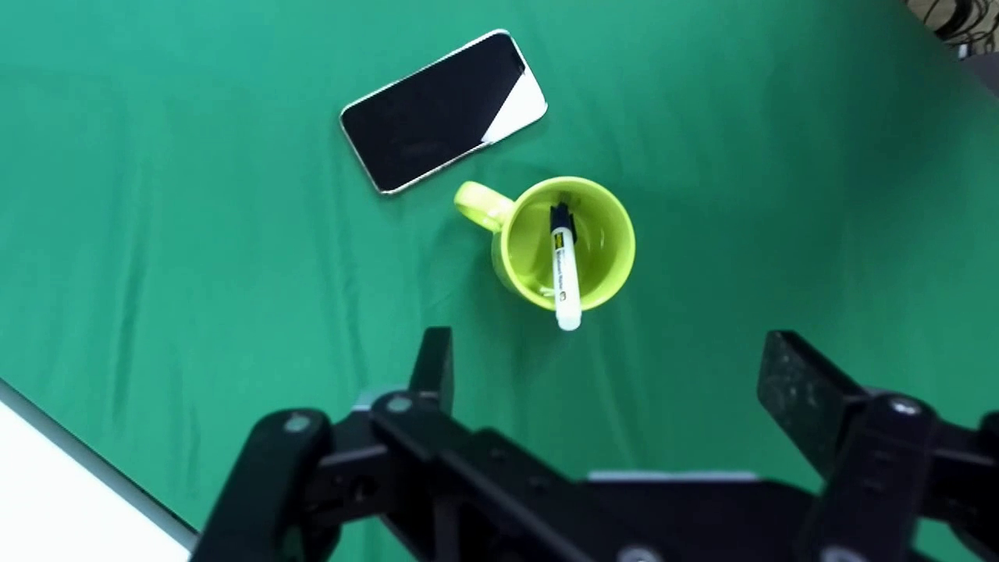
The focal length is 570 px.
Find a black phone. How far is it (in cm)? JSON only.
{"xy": [430, 108], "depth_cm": 43.5}
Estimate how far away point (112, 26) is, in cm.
41.4
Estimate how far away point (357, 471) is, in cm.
11.2
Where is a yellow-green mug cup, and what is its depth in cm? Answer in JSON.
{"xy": [606, 241], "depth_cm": 40.7}
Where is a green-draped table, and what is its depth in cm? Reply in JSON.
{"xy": [196, 272], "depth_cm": 42.4}
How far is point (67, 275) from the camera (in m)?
0.41
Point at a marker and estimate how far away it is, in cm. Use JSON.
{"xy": [567, 272], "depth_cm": 36.3}
